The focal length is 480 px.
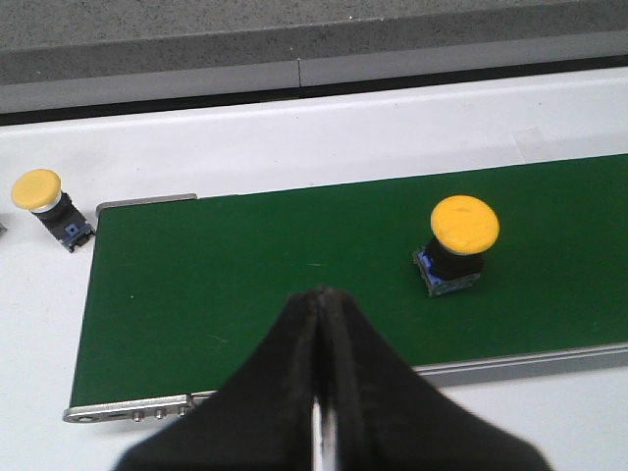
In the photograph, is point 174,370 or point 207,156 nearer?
point 174,370

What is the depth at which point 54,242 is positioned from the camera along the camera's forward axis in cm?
44.4

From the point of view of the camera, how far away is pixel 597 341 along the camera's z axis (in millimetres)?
312

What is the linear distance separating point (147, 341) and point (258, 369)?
0.890ft

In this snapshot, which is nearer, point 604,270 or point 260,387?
point 260,387

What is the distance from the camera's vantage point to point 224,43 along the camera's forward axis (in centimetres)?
45.6

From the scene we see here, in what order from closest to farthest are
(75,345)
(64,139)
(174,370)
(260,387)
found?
(260,387), (174,370), (75,345), (64,139)

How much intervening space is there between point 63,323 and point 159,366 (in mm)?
139

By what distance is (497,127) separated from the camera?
0.502 m

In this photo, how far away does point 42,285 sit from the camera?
0.421 m

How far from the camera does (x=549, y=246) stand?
0.349 meters

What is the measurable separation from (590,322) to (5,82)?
1.778 ft

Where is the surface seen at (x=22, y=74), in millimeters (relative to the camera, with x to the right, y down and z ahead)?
(-280, -133, 463)

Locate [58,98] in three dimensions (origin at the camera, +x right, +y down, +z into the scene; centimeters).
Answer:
(-26.9, -12.1, 50.8)

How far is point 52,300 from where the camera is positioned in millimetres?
413

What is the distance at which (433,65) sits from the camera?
0.521 meters

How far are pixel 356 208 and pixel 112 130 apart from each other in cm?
29.5

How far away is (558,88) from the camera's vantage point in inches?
20.66

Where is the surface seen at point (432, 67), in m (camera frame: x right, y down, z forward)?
(0.127, -0.159, 0.524)

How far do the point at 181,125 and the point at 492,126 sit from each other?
327mm

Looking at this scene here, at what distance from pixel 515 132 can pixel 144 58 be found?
37.5 cm

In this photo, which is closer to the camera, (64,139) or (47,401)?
(47,401)

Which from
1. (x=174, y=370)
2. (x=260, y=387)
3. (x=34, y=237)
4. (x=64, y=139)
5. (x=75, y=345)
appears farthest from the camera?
(x=64, y=139)
